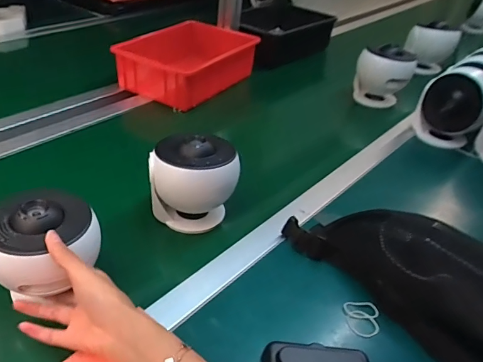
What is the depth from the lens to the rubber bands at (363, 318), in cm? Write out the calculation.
Opposite edges: (344, 314), (379, 314)
True span parallel to the image plane: about 4.1 cm
Span in pixels = 379 - 344 = 35 px
Focal length: about 410 px
Distance from the camera = focal length * true span / span in pixels = 410 * 4.1 / 35 = 48.0 cm
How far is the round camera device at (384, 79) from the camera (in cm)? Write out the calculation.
Opposite edges: (354, 75), (413, 75)
True span parallel to the image plane: about 13.7 cm
Span in pixels = 413 - 354 = 59 px
Distance from the camera = focal length * true span / span in pixels = 410 * 13.7 / 59 = 95.2 cm
